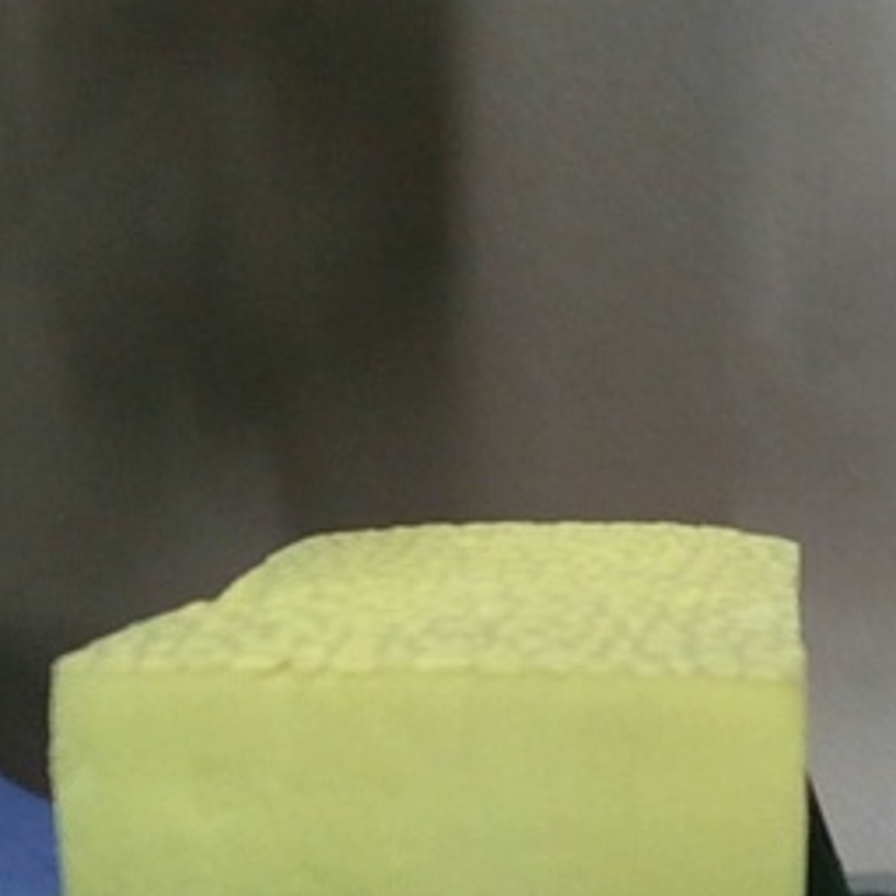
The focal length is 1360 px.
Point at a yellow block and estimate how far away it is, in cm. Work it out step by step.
Position in the image: (435, 810)
Opposite edges: (61, 833), (803, 833)
Size in the image = 803 - 61 = 742 px
True size ~ 5.4 cm
Distance from the camera = focal length * true size / size in the image = 1360 * 5.4 / 742 = 9.9 cm
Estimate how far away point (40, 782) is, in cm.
21.2
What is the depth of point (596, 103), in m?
0.203
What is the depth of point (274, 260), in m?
0.210
